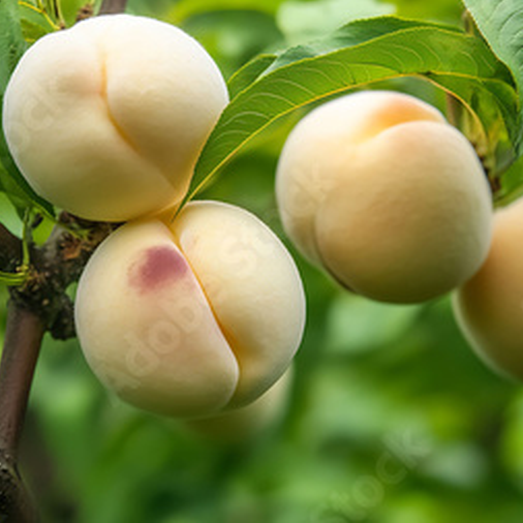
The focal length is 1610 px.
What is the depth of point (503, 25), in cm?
46.4
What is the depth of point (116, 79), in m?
0.50
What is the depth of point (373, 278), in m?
0.57
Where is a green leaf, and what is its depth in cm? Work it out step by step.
Location: (348, 71)
Opposite edges: (216, 125), (480, 42)
Span in pixels = sqrt((480 - 216)**2 + (125 - 42)**2) = 277 px
Actual span ~ 8.4 cm
Depth = focal length * actual span / span in pixels = 1610 * 8.4 / 277 = 48.8 cm
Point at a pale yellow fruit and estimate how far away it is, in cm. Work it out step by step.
Location: (191, 311)
Opposite edges: (79, 340), (300, 284)
Span in pixels = sqrt((300 - 79)**2 + (340 - 284)**2) = 228 px
Actual span ~ 7.1 cm
Depth = focal length * actual span / span in pixels = 1610 * 7.1 / 228 = 50.1 cm
